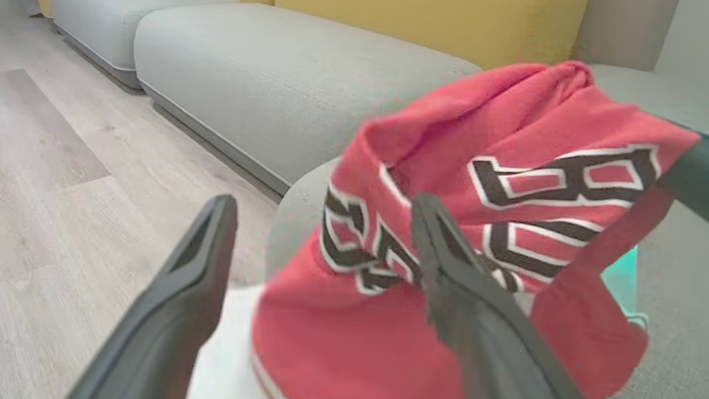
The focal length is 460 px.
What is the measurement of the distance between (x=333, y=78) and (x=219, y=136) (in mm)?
448

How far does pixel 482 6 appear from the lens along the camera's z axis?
1.197m

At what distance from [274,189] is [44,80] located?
1417 millimetres

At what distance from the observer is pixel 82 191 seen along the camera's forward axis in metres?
1.163

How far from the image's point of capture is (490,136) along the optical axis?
0.511ft

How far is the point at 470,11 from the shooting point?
122.6 centimetres

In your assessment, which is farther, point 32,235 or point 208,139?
point 208,139

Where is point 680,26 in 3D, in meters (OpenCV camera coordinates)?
(0.939, -0.495, 1.274)

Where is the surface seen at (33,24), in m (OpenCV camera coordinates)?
(-2.031, -1.098, 2.657)

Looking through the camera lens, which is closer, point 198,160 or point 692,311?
point 692,311

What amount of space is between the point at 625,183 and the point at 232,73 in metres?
1.122

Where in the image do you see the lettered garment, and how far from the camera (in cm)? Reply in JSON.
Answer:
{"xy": [532, 150], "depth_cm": 15.2}

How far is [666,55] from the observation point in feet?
4.337

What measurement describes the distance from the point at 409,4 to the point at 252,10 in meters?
0.562

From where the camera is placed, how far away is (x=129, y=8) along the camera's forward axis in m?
1.592

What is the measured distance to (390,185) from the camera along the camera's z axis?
0.143m

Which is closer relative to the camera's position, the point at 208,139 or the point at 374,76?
the point at 374,76

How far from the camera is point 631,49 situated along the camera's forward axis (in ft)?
4.018
